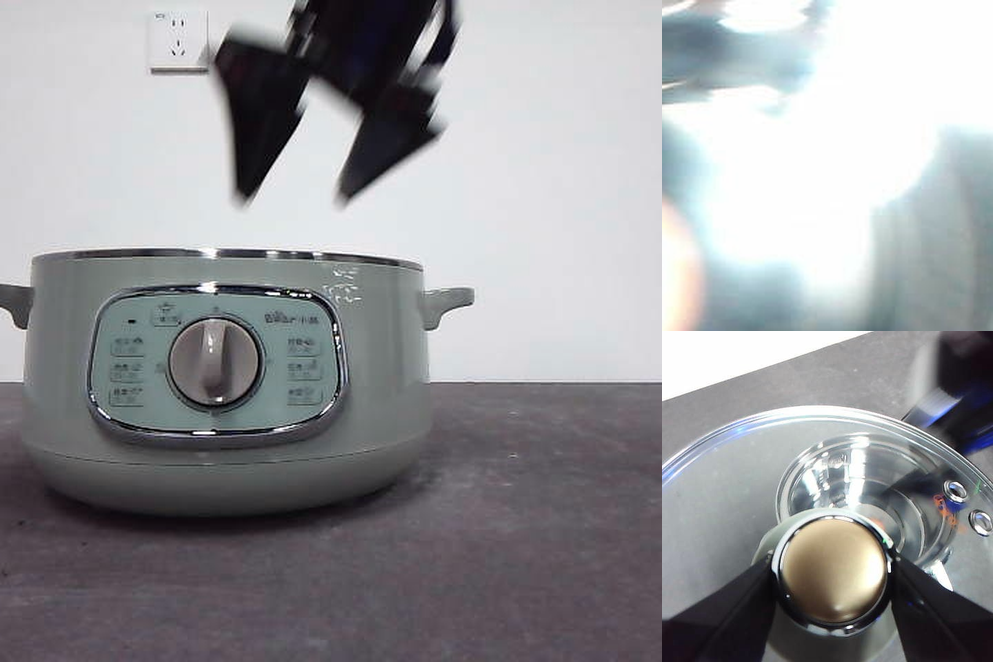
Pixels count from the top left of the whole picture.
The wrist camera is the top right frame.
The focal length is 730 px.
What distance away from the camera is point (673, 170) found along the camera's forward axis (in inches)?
11.71

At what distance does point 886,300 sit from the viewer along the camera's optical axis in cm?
29.7

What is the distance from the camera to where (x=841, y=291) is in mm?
298

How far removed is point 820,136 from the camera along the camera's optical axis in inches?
12.12

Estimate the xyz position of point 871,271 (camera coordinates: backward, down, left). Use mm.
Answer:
(-300, 43, -18)

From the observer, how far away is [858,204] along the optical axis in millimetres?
304

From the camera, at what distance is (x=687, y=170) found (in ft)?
0.98

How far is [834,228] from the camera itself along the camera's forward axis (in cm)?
30.3

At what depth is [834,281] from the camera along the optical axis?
0.30 m

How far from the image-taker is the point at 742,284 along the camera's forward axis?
0.29 m
